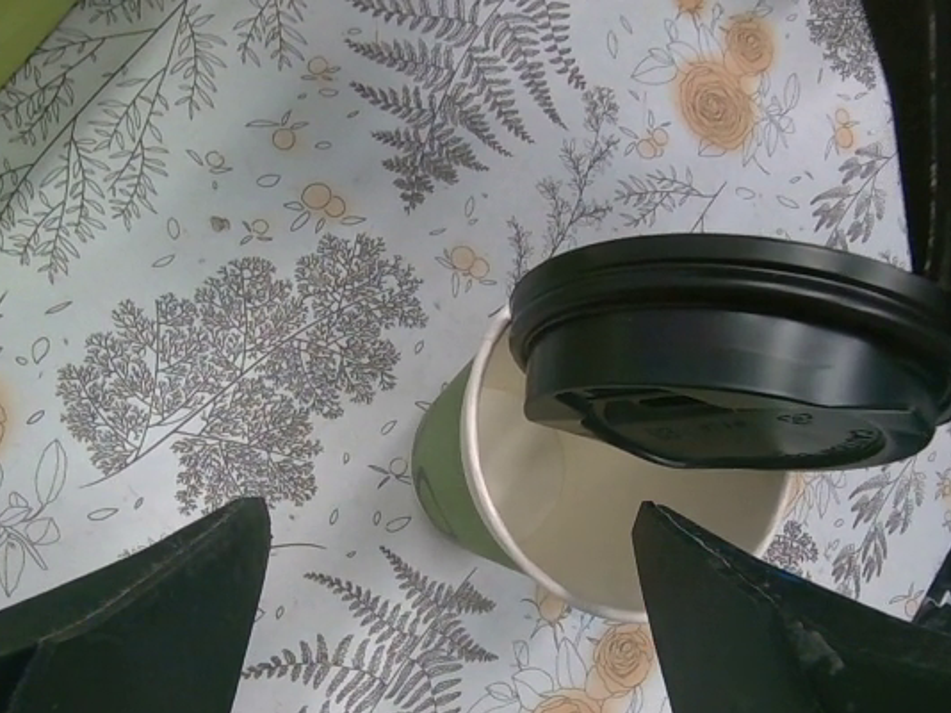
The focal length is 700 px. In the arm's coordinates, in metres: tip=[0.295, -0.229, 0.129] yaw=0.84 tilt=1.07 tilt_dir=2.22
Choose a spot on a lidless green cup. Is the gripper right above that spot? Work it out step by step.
Lidless green cup: pixel (540, 499)
Where the gripper would land: (356, 530)
Gap right in the picture ~ 0.072 m
Gap up in the picture ~ 0.012 m
Picture right, in the arm's axes = (cos(yaw), sin(yaw)) = (cos(0.84), sin(0.84)) = (0.667, 0.745)
Picture up, in the arm's axes = (-sin(yaw), cos(yaw)) = (-0.745, 0.667)
Move = gap right * picture right + gap up * picture up = 0.072 * (0.667, 0.745) + 0.012 * (-0.745, 0.667) = (0.039, 0.062) m
Target = tip + move = (0.295, -0.229) + (0.039, 0.062) = (0.334, -0.167) m
Distance to move = sqrt(0.039**2 + 0.062**2) = 0.073 m
Lined up (within 0.02 m)? 0.073 >= 0.02, so no
